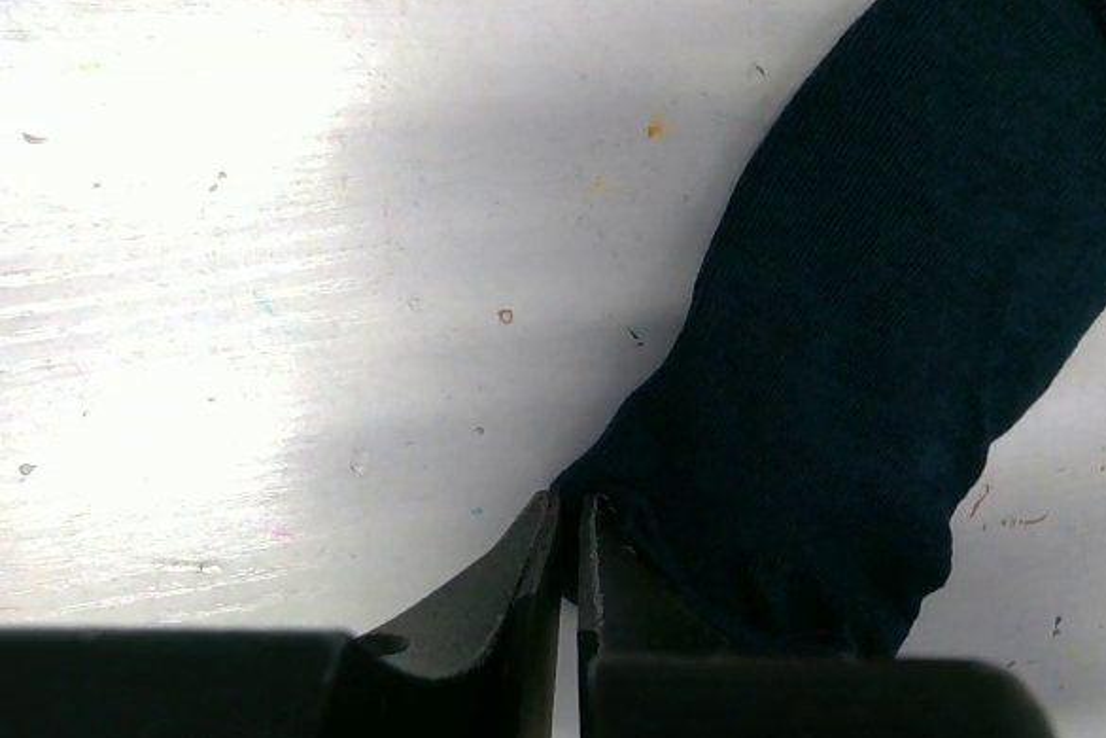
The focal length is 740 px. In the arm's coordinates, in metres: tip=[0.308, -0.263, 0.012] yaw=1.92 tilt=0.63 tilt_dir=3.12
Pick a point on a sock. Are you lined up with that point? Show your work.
Sock: at (959, 188)
Where the gripper would land if lowered vertically: (568, 501)
Error right in the picture ≈ 0.073 m
Error up in the picture ≈ 0.063 m
Picture right, in the arm's axes = (cos(yaw), sin(yaw)) = (cos(1.92), sin(1.92)) = (-0.342, 0.940)
Picture up, in the arm's axes = (-sin(yaw), cos(yaw)) = (-0.940, -0.342)
Move = error right × picture right + error up × picture up = 0.073 × (-0.342, 0.940) + 0.063 × (-0.940, -0.342) = (-0.084, 0.047) m
Target = tip + move = (0.308, -0.263) + (-0.084, 0.047) = (0.224, -0.216) m
Distance to move = √((-0.084)² + 0.047²) = 0.096 m
Lined up (within 0.02 m)? 0.096 ≥ 0.02, so no
